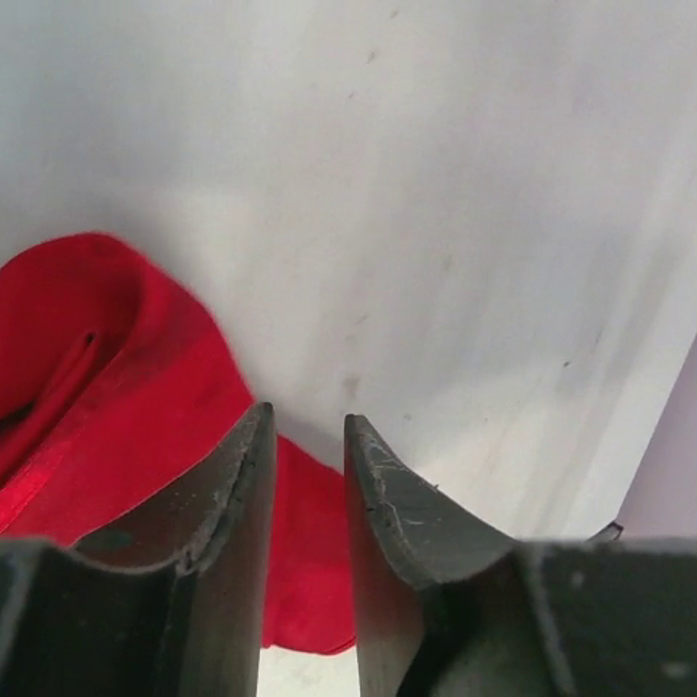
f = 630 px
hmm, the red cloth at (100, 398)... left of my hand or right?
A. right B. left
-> B
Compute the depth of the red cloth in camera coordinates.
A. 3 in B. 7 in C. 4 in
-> B
